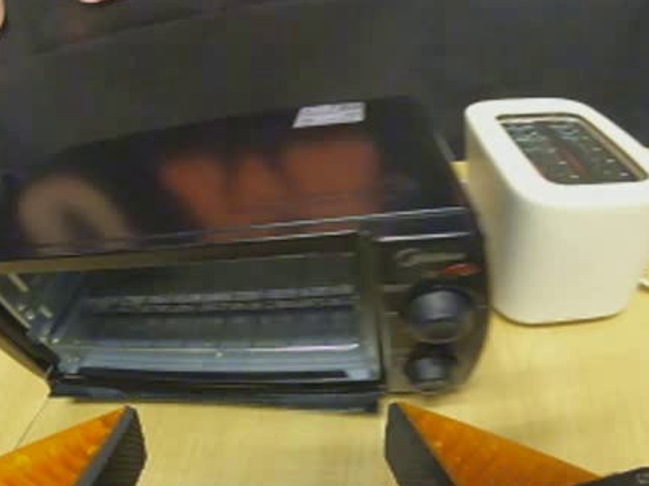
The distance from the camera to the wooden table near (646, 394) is 30.9 cm.
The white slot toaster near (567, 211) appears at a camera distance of 29.8 cm.
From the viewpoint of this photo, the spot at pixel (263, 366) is 36.4 cm away.
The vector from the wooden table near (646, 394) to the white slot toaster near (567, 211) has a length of 18.0 cm.
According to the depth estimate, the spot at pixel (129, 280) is 43.9 cm from the camera.
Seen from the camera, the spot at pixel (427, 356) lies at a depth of 28.6 cm.
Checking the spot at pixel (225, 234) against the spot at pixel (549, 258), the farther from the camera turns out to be the spot at pixel (549, 258).
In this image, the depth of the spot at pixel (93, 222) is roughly 29.2 cm.
